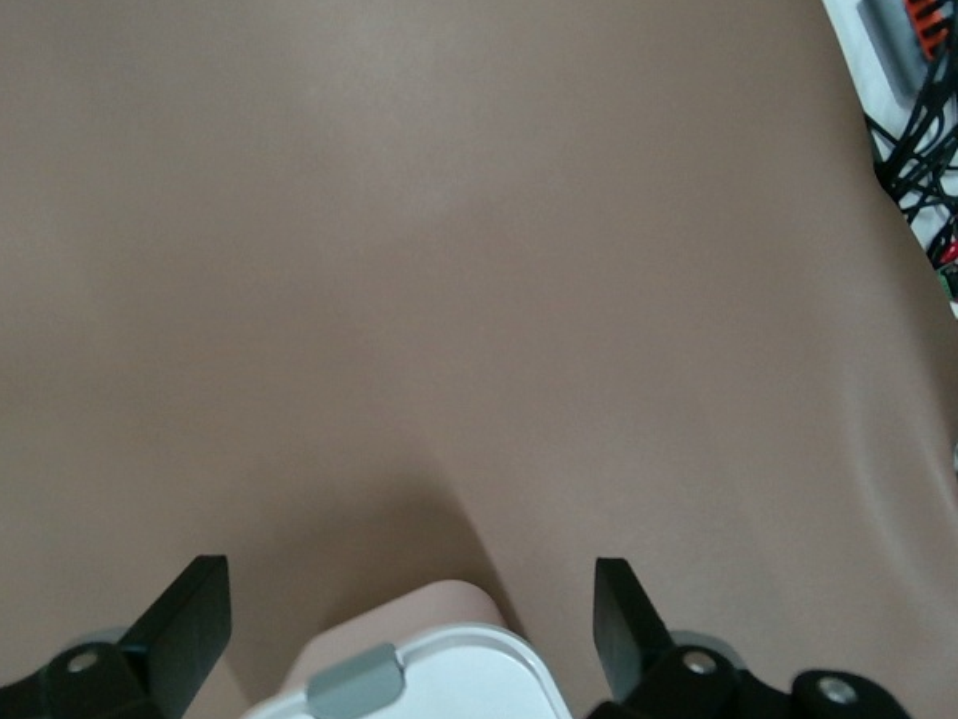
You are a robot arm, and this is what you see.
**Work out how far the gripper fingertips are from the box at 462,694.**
0.298 m

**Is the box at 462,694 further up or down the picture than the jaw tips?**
down

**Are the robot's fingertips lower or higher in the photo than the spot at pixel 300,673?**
higher

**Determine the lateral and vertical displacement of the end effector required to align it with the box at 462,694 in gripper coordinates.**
right 0.018 m; down 0.185 m

